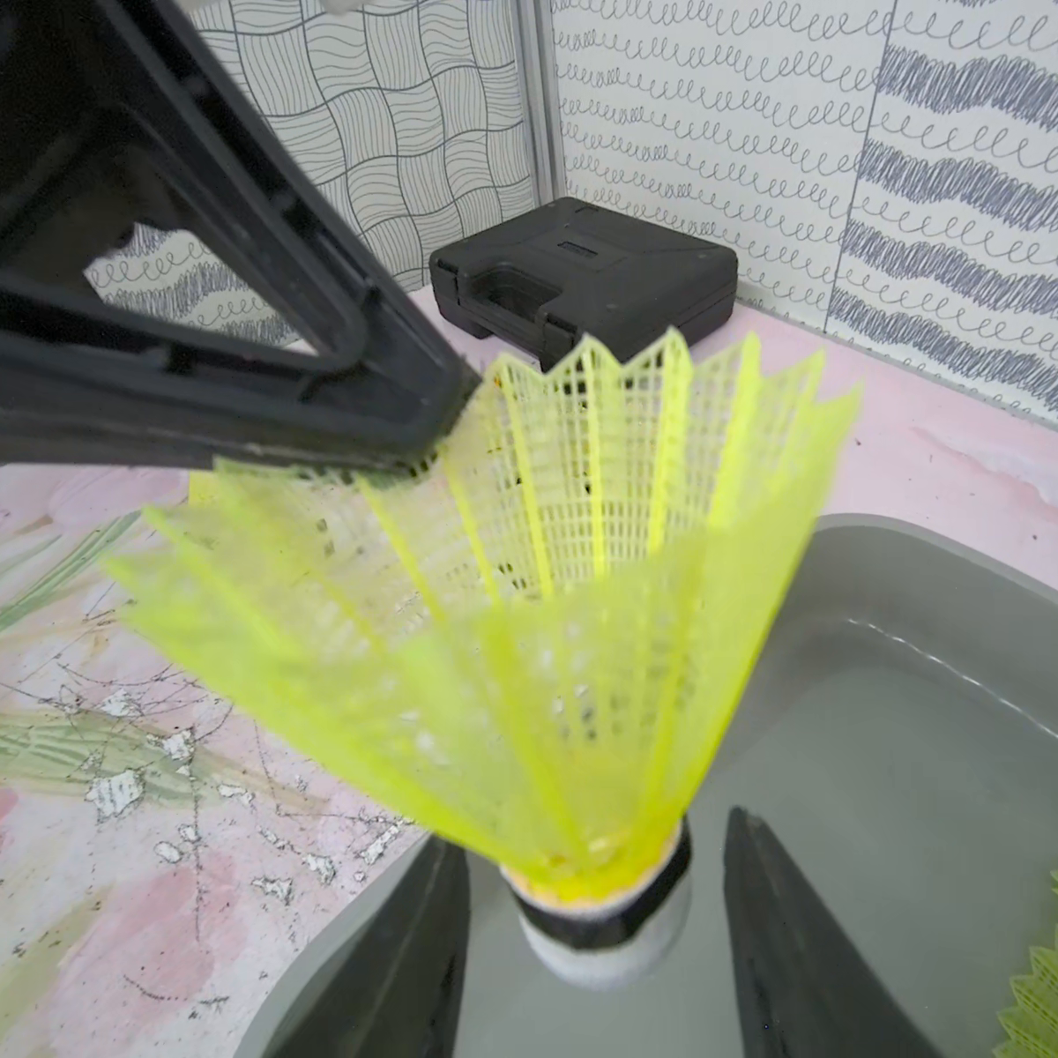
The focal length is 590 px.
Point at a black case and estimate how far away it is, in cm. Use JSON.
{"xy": [567, 273], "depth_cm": 50.2}
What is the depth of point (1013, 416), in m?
0.440
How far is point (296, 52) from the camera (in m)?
0.522
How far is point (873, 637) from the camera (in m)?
0.314
